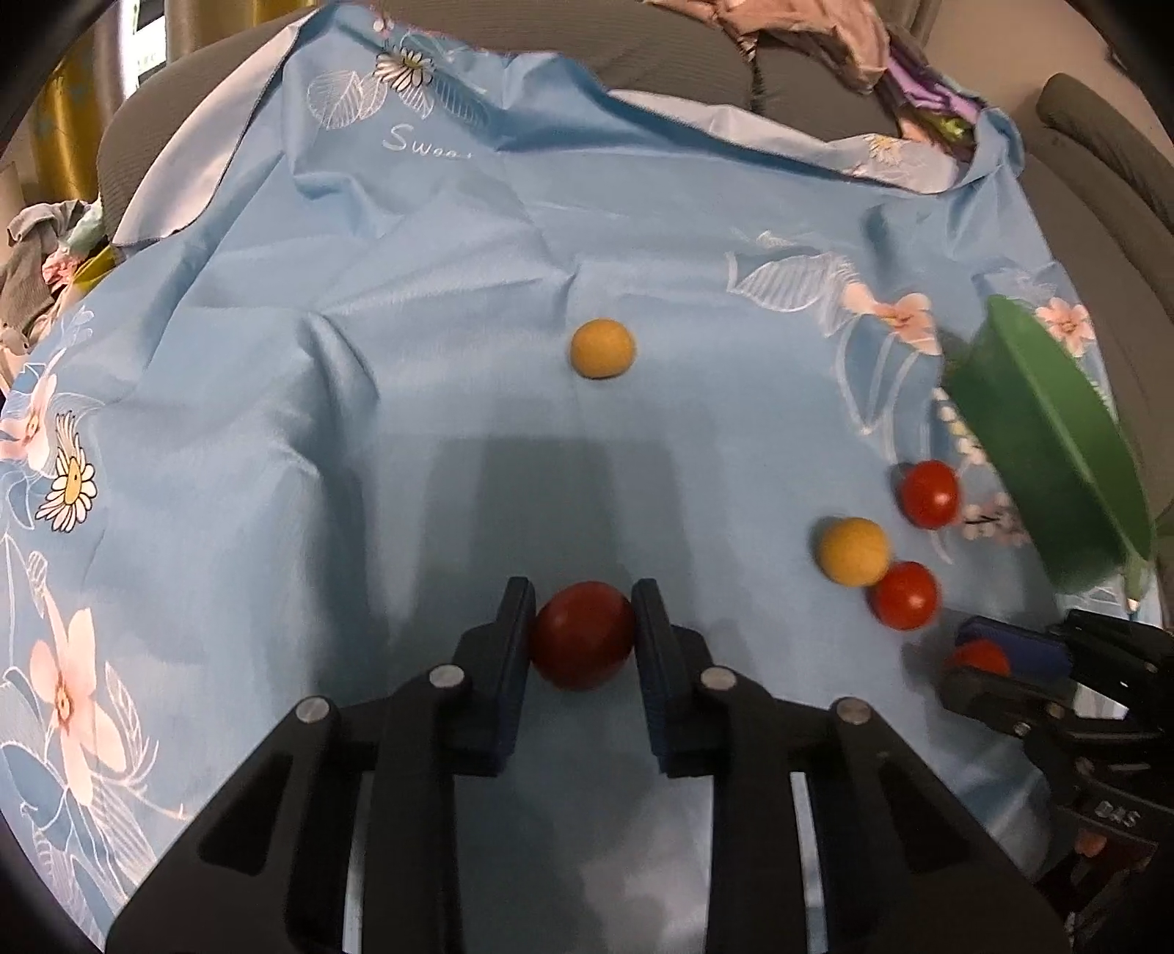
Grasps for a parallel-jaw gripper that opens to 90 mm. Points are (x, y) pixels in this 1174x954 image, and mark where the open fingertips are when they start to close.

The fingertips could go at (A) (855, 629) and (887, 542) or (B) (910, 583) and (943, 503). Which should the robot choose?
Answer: A

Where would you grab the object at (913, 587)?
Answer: [[799, 524], [933, 636]]

